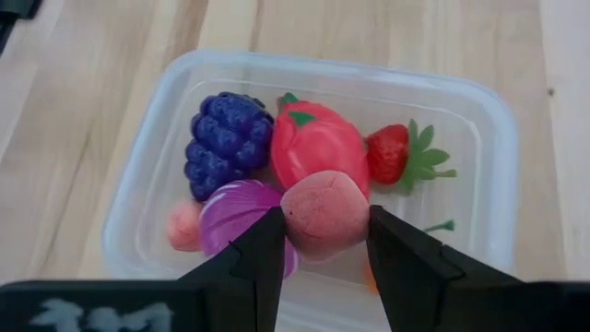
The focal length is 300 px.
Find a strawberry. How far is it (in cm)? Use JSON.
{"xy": [402, 158], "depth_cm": 15.4}
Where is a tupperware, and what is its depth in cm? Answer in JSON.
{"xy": [259, 74], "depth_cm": 16.8}
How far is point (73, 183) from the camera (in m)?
0.212
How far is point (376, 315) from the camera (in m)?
0.159
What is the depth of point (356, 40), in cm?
20.7
